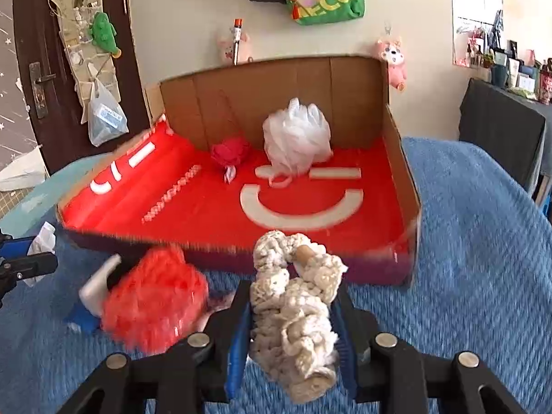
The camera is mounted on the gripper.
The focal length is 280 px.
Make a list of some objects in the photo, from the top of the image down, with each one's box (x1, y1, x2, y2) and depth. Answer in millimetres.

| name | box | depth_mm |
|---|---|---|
| green plush toy | [91, 12, 122, 59] | 912 |
| pink plush toy | [217, 32, 254, 65] | 1171 |
| pink plush toy | [376, 39, 407, 91] | 1038 |
| red cardboard box | [58, 56, 421, 285] | 358 |
| white plastic bag | [87, 78, 128, 147] | 1040 |
| white plastic bag | [263, 98, 332, 177] | 331 |
| red crumpled ball | [210, 137, 251, 168] | 367 |
| red crumpled ball | [102, 246, 208, 355] | 144 |

